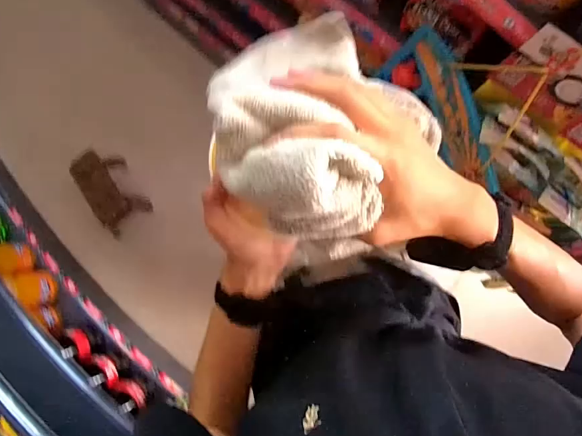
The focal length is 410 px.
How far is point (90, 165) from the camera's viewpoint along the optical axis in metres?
1.291

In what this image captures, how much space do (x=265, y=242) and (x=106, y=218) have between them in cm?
117.5

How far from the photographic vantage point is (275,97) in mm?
256

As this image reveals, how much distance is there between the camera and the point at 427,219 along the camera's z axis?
11.36 inches

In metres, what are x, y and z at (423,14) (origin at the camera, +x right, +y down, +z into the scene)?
(0.227, -0.351, 0.619)

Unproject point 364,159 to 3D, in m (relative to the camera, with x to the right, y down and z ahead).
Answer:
(0.043, -0.034, 0.233)

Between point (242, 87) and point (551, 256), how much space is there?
313 mm

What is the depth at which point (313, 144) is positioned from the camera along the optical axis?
22.5 cm

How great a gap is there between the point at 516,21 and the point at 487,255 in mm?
333

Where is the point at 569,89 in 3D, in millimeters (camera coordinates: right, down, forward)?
(353, -154, 412)

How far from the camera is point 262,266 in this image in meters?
0.410

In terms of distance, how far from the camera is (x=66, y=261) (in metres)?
1.389

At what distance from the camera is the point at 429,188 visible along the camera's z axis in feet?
0.931

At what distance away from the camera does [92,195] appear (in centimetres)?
134.5

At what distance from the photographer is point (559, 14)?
398 mm
